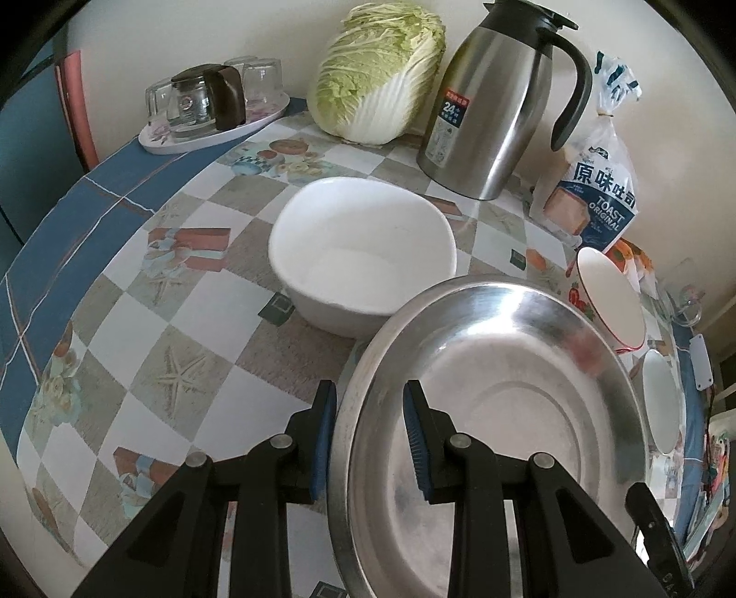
(1) What is the distance between the camera and the white bowl seen at x=364, y=257?
Solution: About 22.5 cm
(2) Measure how far the white bowl seen at x=364, y=257 and the steel pan seen at x=496, y=414 are from each other.
Solution: About 15.3 cm
(3) Tell me the distance from the viewpoint to the point at x=595, y=237.
Solution: About 27.3 cm
(4) Along the viewing direction, how far away is the steel pan seen at x=496, y=414?
Solution: About 14.3 cm
